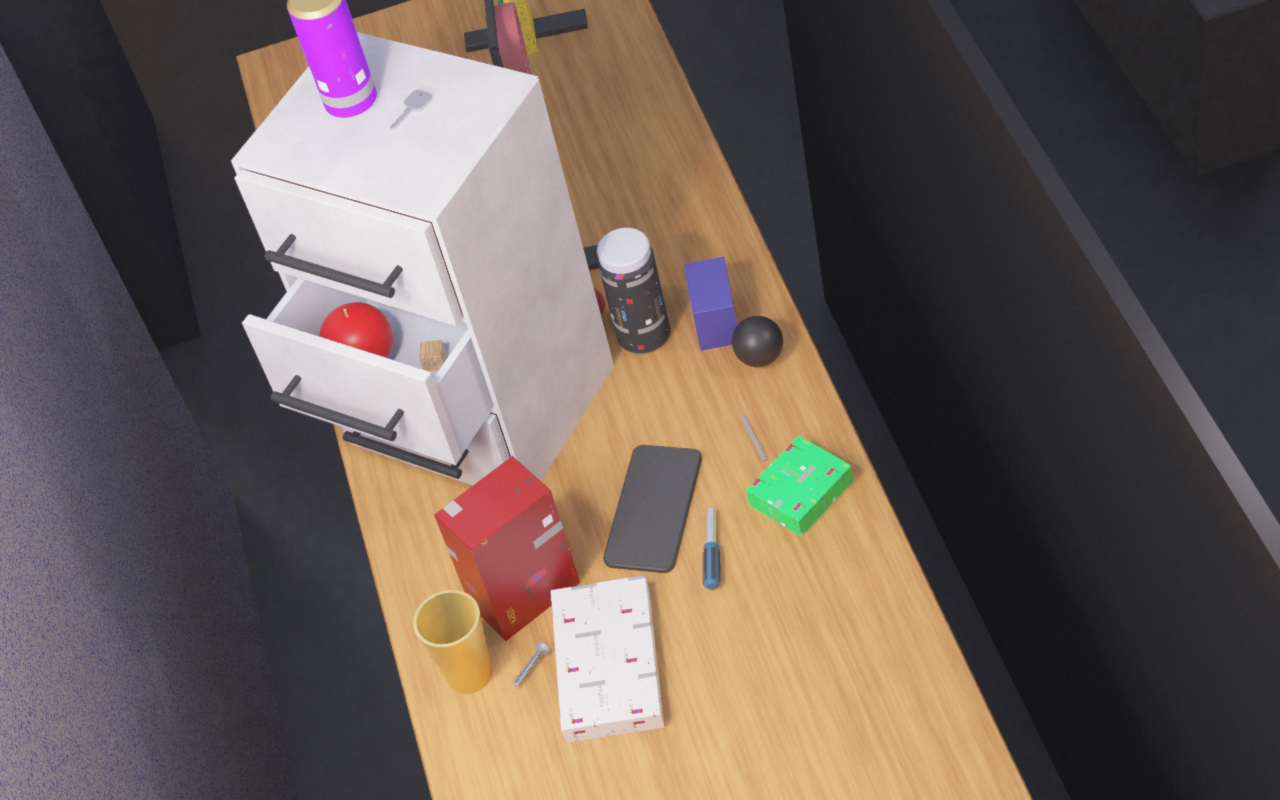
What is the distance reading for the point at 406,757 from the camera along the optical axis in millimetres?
3118

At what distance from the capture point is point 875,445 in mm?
3339

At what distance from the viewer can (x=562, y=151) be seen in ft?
8.604

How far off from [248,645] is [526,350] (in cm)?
110.9

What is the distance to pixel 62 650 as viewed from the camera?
6.522ft

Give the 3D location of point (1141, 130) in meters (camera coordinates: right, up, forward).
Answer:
(0.859, 0.461, 3.673)

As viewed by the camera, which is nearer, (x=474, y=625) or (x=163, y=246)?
(x=474, y=625)

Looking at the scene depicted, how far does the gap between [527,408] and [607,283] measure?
0.178 metres

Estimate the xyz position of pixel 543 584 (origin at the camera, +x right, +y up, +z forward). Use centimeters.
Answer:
(-9.8, -18.7, 216.9)

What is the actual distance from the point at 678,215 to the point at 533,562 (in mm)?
562

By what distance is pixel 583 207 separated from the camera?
8.386 ft

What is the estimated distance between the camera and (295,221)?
2.061 metres

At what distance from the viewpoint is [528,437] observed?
7.383 ft

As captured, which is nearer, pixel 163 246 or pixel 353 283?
pixel 353 283

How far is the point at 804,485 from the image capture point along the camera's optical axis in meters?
2.210

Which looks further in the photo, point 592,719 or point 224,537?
point 224,537

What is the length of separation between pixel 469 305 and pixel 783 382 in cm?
42.9

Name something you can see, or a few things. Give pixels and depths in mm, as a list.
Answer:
- jar (633, 290): 2308 mm
- phone (653, 509): 2247 mm
